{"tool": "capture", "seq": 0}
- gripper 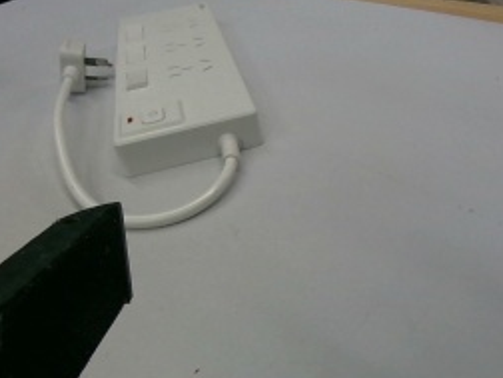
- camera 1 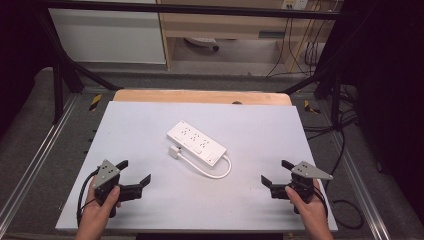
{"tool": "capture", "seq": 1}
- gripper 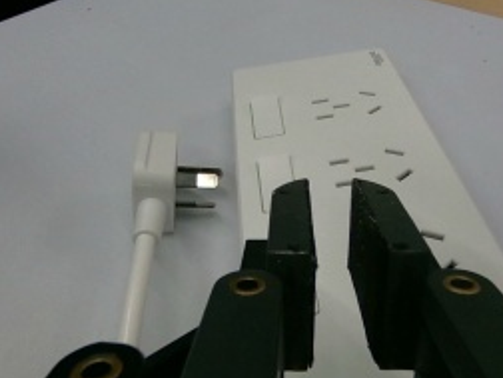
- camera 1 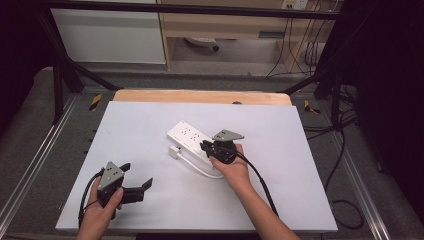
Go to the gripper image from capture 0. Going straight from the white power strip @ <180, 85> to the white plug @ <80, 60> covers 99 mm.
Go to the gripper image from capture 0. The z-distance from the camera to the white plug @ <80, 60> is 344 mm.
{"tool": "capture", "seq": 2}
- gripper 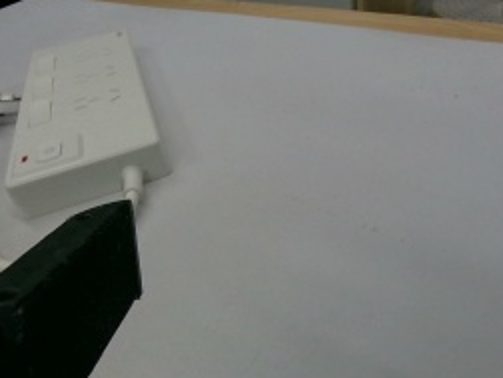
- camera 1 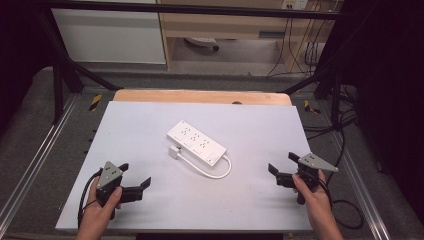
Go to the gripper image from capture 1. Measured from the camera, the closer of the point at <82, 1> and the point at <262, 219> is the point at <262, 219>.
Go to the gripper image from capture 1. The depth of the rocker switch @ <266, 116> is 202 mm.
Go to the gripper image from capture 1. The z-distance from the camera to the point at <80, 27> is 369 mm.
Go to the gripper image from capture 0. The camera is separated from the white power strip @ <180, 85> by 297 mm.
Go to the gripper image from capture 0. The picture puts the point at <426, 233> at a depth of 202 mm.
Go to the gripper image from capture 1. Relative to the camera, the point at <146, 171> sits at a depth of 173 mm.
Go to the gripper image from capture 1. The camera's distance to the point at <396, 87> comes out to 205 mm.
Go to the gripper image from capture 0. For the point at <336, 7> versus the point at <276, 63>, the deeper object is the point at <336, 7>.
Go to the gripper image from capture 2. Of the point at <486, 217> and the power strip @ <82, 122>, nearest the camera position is the point at <486, 217>.
